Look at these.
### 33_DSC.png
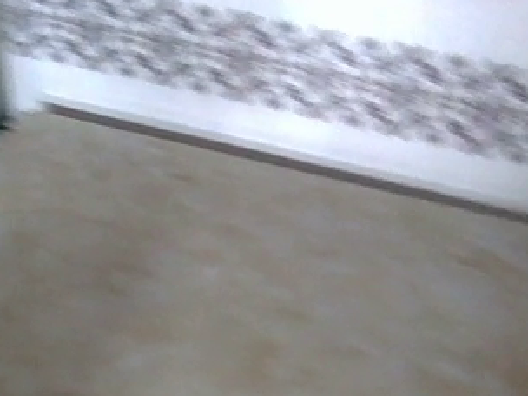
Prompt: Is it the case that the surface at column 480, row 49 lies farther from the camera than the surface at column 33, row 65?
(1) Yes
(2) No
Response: (2) No

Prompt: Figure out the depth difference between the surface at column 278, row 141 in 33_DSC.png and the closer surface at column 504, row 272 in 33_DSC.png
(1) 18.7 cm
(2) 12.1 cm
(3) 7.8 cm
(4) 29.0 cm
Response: (3) 7.8 cm

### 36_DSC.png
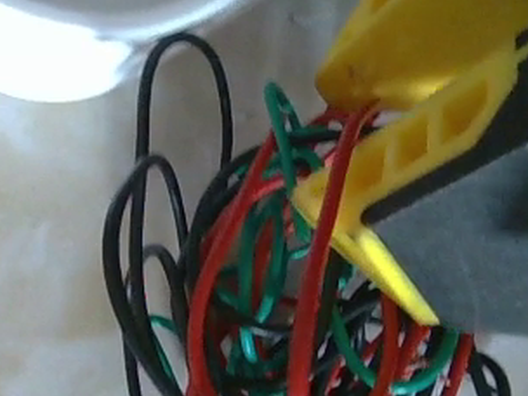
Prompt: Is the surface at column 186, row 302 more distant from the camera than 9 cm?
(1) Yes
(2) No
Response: (1) Yes

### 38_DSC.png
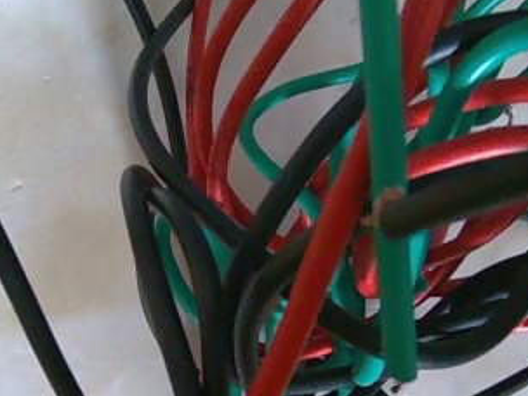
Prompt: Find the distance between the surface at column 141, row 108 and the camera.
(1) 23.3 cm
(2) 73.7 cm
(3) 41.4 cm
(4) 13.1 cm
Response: (4) 13.1 cm

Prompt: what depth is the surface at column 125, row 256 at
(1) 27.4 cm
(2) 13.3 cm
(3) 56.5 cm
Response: (2) 13.3 cm

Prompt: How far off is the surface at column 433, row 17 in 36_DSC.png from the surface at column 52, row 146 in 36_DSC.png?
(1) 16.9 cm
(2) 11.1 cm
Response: (2) 11.1 cm

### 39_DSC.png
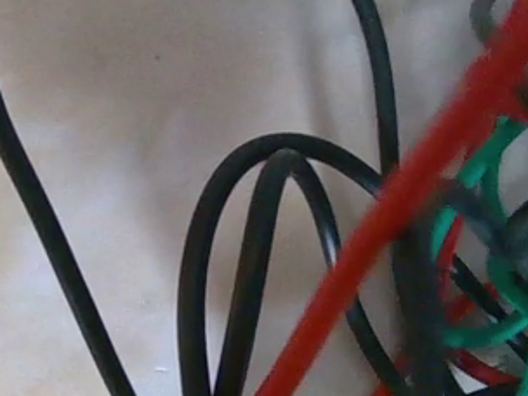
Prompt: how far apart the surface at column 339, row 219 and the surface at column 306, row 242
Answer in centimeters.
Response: 0.7 cm.

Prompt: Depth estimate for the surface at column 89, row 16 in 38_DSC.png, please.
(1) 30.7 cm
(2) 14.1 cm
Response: (2) 14.1 cm

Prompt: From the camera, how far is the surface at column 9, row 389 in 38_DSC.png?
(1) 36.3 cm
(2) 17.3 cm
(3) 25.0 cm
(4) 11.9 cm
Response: (4) 11.9 cm

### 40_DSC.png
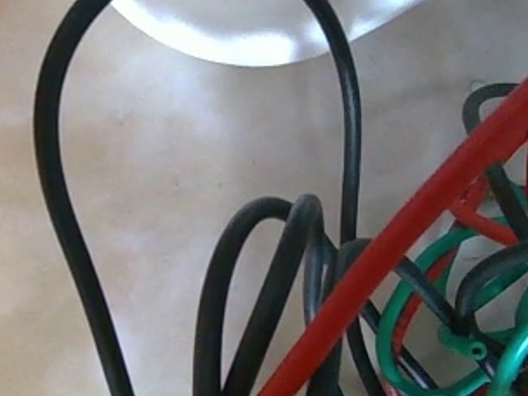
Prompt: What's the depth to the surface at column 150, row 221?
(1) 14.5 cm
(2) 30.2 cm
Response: (1) 14.5 cm

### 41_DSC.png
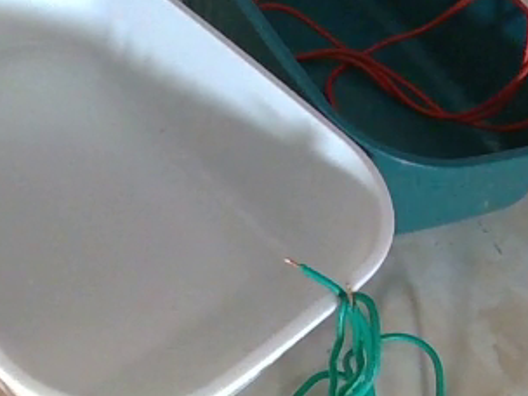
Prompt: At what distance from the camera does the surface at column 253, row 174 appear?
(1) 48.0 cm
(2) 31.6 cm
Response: (2) 31.6 cm

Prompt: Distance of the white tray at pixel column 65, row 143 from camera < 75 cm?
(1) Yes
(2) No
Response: (1) Yes

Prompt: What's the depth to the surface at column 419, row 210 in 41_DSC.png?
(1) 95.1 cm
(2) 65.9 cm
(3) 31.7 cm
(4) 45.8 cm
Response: (3) 31.7 cm

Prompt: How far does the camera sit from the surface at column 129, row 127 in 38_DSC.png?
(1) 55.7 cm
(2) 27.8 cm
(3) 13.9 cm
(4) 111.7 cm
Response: (3) 13.9 cm

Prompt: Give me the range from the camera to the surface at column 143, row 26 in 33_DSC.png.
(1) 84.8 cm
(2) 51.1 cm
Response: (2) 51.1 cm

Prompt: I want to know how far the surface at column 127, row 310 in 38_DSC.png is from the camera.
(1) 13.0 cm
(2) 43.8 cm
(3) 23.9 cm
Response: (1) 13.0 cm

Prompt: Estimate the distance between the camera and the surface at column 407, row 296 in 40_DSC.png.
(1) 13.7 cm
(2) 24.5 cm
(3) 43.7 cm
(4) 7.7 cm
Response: (1) 13.7 cm

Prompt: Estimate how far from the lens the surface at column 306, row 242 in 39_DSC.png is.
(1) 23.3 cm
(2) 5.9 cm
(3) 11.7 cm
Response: (3) 11.7 cm

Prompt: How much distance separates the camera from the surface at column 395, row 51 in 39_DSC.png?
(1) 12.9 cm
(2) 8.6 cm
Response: (1) 12.9 cm

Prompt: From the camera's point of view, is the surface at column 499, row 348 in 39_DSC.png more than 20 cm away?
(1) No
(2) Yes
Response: (1) No

